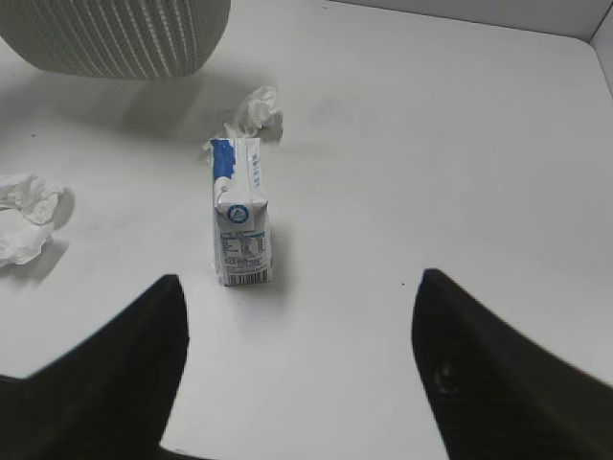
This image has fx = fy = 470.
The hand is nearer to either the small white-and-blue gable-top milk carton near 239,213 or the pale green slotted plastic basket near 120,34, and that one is the small white-and-blue gable-top milk carton.
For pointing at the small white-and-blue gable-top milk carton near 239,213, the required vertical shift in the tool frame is down.
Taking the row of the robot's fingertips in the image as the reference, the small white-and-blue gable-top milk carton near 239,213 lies above it.
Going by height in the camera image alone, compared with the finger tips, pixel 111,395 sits lower.
